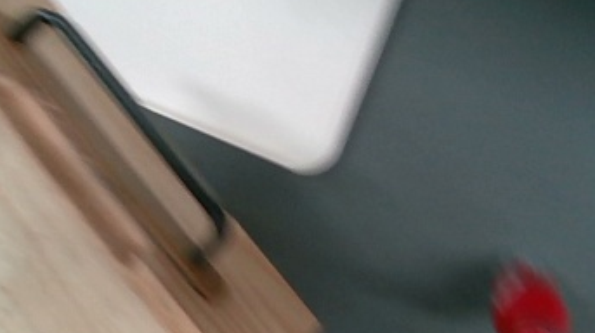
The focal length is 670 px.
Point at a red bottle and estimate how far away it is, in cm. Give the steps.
Position in the image: (526, 304)
Opposite edges: (495, 324), (569, 324)
Size in the image = 569 - 495 = 74 px
True size ≈ 5.1 cm
Depth = focal length × true size / size in the image = 670 × 5.1 / 74 = 46.2 cm
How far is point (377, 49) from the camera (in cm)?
58.0
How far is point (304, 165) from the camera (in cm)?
61.1
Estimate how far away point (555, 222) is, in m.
0.570
